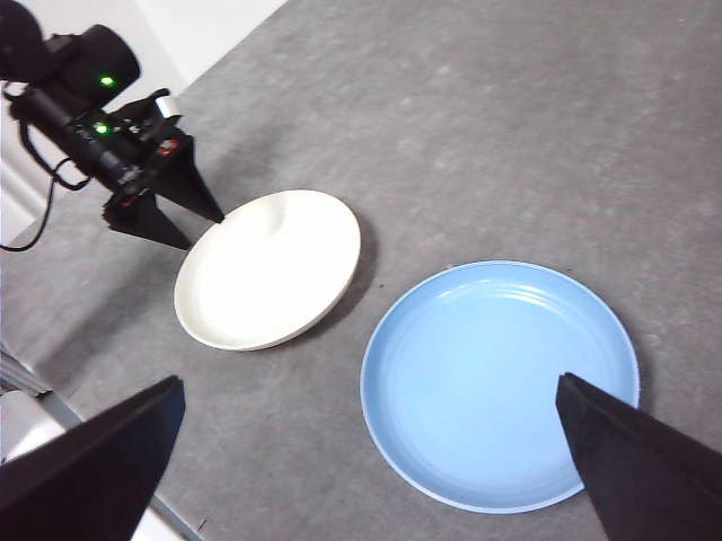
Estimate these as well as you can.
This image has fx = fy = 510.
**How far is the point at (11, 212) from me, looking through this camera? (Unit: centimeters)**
Roughly 130.3 cm.

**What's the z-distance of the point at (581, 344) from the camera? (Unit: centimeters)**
Roughly 38.7 cm.

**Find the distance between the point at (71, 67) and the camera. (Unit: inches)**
Roughly 16.8 in.

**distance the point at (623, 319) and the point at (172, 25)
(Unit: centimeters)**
Roughly 140.8 cm.

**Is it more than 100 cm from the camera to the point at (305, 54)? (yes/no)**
No.

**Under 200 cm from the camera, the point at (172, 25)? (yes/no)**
Yes.

